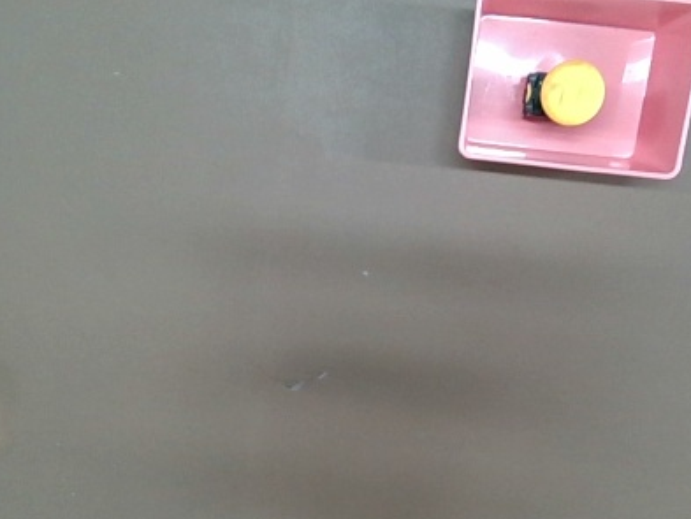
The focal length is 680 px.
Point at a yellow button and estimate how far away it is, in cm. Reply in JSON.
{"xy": [574, 81], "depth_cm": 41.3}
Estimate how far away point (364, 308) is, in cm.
53.9
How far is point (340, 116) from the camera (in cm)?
50.2
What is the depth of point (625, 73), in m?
0.488
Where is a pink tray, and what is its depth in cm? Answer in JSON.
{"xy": [644, 41], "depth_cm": 48.2}
